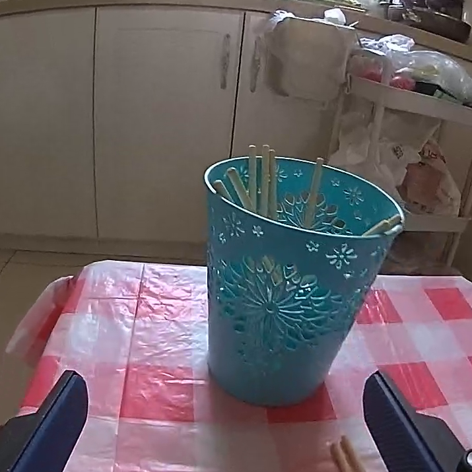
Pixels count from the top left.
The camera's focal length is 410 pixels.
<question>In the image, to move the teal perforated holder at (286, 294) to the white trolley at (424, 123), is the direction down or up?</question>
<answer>up</answer>
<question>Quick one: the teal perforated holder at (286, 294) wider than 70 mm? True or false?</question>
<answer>true</answer>
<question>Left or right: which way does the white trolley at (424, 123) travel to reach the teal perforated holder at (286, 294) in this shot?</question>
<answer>left</answer>
